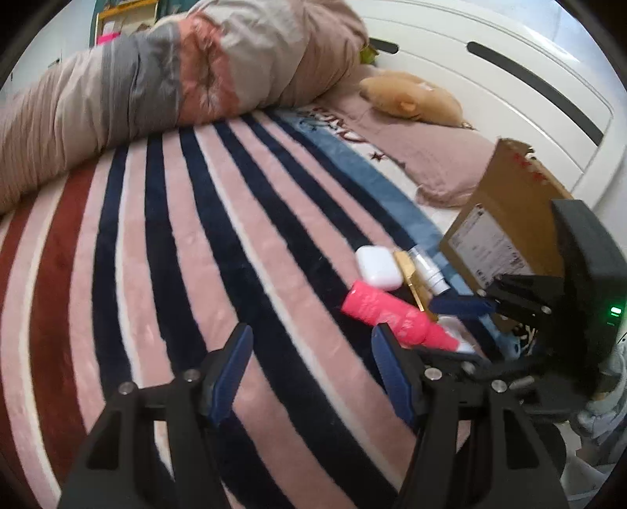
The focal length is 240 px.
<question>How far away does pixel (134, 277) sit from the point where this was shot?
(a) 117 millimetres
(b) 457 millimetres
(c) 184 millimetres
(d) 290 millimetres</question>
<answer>(c) 184 millimetres</answer>
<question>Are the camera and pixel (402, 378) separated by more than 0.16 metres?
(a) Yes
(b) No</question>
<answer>(b) No</answer>
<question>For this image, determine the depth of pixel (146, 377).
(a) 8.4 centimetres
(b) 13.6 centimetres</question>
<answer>(b) 13.6 centimetres</answer>
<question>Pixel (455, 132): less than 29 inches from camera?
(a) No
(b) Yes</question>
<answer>(b) Yes</answer>
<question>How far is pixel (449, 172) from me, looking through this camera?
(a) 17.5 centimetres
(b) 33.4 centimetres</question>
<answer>(b) 33.4 centimetres</answer>
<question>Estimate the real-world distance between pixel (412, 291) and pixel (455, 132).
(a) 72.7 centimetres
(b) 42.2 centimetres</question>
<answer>(b) 42.2 centimetres</answer>
